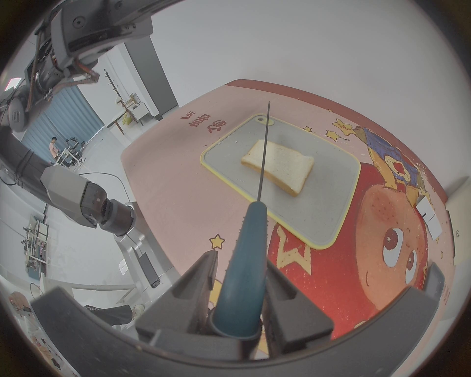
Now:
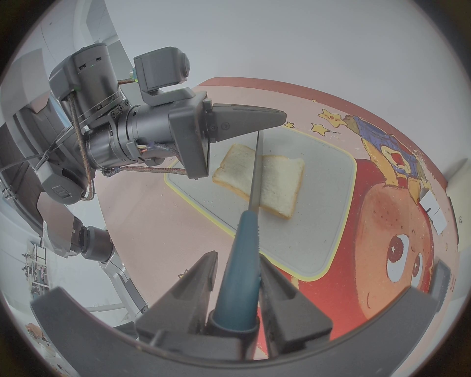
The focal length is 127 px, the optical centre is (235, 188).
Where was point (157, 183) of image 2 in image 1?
[191, 162]
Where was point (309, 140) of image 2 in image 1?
[323, 142]
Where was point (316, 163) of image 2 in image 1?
[327, 161]
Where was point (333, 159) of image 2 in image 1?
[341, 160]
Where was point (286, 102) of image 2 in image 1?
[306, 110]
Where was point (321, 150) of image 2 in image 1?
[332, 152]
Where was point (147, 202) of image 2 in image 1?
[180, 176]
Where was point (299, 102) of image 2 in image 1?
[317, 111]
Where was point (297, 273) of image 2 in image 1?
[309, 240]
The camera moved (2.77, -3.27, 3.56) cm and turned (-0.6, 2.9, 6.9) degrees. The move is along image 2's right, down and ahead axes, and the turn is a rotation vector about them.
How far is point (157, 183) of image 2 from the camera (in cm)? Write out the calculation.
In image 1: (191, 162)
Lens distortion: too large to triangulate
Estimated depth ≈ 19.2 cm
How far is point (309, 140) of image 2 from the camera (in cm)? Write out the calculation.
In image 1: (323, 142)
Lens distortion: too large to triangulate
Estimated depth ≈ 18.5 cm
